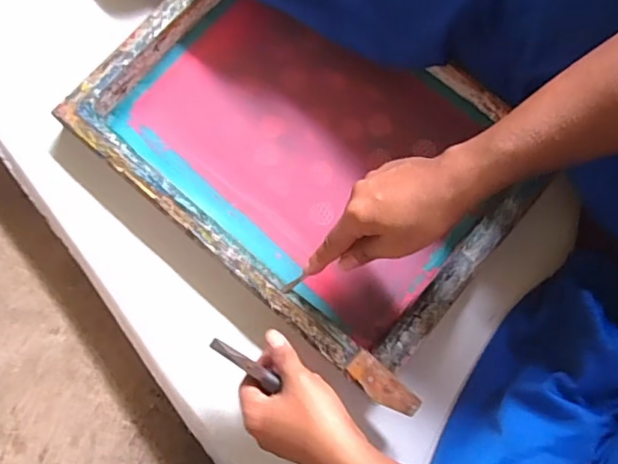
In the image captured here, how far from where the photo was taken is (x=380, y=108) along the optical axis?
0.61m

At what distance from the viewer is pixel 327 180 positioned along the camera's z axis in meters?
0.59

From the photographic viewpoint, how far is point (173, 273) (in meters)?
0.56

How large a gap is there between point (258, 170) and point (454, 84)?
0.24m

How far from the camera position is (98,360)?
612mm

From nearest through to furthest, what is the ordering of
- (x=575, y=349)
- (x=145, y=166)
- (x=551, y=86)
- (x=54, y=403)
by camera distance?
1. (x=551, y=86)
2. (x=575, y=349)
3. (x=145, y=166)
4. (x=54, y=403)

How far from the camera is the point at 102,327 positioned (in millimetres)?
618

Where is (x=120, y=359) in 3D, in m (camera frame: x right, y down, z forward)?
(-0.227, 0.153, 0.615)

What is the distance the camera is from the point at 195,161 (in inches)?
23.13

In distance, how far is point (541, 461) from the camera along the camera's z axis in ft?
1.40

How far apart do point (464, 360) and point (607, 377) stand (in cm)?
13.7

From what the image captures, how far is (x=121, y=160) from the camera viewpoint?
1.792 feet

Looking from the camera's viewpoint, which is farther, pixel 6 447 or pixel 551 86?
pixel 6 447

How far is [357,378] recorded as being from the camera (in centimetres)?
49.8

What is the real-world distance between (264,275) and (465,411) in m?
0.25

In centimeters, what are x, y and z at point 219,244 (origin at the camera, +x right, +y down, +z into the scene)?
(-9.2, 1.3, 53.0)

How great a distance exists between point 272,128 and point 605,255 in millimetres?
376

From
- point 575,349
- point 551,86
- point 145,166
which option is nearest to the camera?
point 551,86

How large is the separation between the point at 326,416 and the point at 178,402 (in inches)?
7.64

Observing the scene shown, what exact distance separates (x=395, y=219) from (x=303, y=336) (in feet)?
0.53

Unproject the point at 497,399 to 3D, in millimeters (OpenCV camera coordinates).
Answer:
(182, 161, 497)

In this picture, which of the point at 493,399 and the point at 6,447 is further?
the point at 6,447
